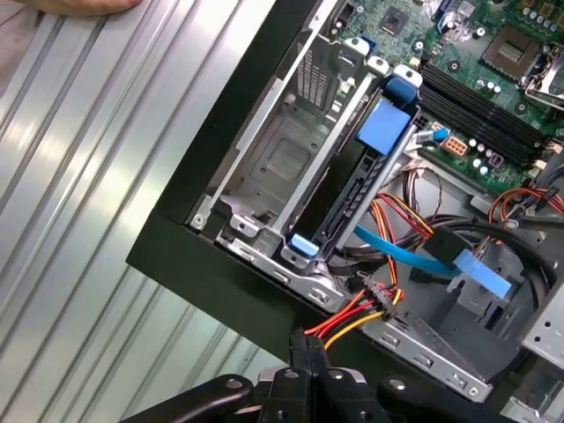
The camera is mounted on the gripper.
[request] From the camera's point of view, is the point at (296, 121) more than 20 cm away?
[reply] Yes
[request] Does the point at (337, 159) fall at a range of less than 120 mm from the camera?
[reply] No
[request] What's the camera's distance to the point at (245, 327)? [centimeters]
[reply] I'd say 19.5 cm.
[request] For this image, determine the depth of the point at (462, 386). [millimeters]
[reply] 195 mm or so.
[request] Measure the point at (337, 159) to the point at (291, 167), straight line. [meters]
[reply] They're about 0.155 m apart.
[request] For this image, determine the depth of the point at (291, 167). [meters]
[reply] Its depth is about 0.361 m.
